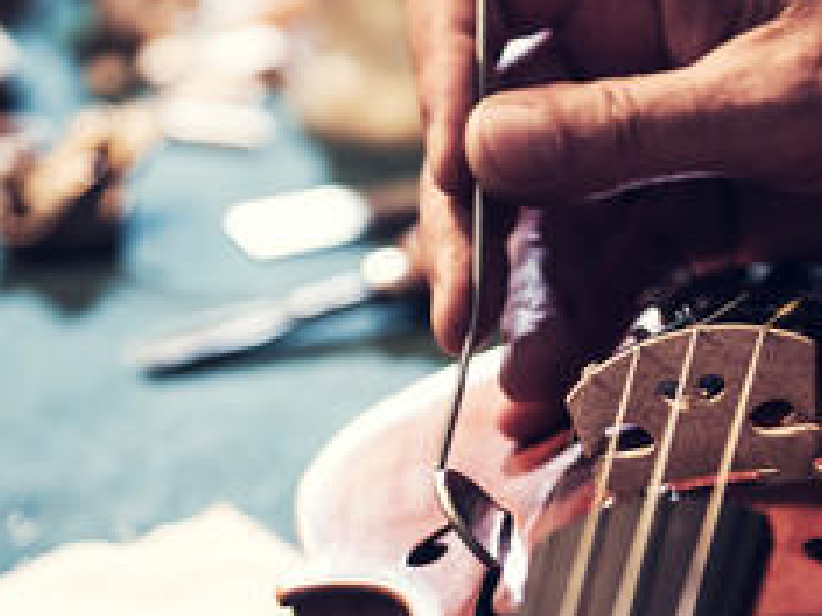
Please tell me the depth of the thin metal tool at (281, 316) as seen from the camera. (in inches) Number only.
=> 22.8
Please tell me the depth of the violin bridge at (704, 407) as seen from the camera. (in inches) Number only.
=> 14.5
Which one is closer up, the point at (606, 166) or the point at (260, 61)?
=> point at (606, 166)
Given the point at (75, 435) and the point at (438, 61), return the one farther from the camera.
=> point at (75, 435)
